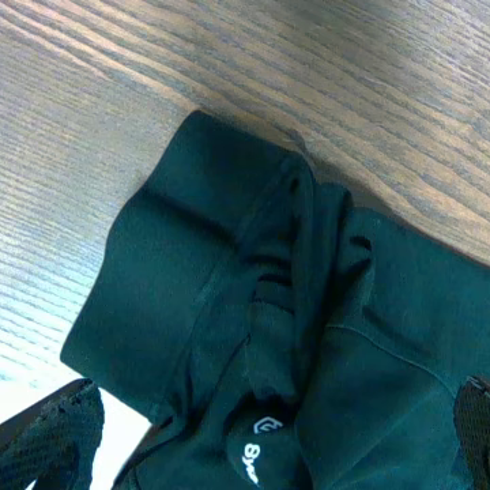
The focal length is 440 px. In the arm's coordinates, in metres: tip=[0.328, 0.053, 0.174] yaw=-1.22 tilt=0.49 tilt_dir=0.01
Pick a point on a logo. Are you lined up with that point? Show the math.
Logo: at (267, 423)
Spot straight below the gripper: (228, 304)
Error right in the picture ≈ 0.022 m
Error up in the picture ≈ -0.070 m
Picture right, in the arm's axes = (cos(yaw), sin(yaw)) = (cos(-1.22), sin(-1.22)) = (0.344, -0.939)
Picture up, in the arm's axes = (-sin(yaw), cos(yaw)) = (0.939, 0.344)
Move = error right * picture right + error up * picture up = 0.022 * (0.344, -0.939) + (-0.070) * (0.939, 0.344) = (-0.058, -0.045) m
New position = tip + move = (0.328, 0.053) + (-0.058, -0.045) = (0.270, 0.008) m
Distance to move = sqrt((-0.058)^2 + (-0.045)^2) = 0.073 m
Lined up (within 0.02 m)? 0.073 >= 0.02, so no
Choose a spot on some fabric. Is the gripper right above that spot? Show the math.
Fabric: at (279, 308)
Spot straight below the gripper: (228, 304)
Error right in the picture ≈ 0.028 m
Error up in the picture ≈ -0.002 m
Picture right, in the arm's axes = (cos(yaw), sin(yaw)) = (cos(-1.22), sin(-1.22)) = (0.344, -0.939)
Picture up, in the arm's axes = (-sin(yaw), cos(yaw)) = (0.939, 0.344)
Move = error right * picture right + error up * picture up = 0.028 * (0.344, -0.939) + (-0.002) * (0.939, 0.344) = (0.008, -0.027) m
New position = tip + move = (0.328, 0.053) + (0.008, -0.027) = (0.336, 0.026) m
Distance to move = sqrt(0.008^2 + (-0.027)^2) = 0.028 m
Lined up (within 0.02 m)? 0.028 >= 0.02, so no
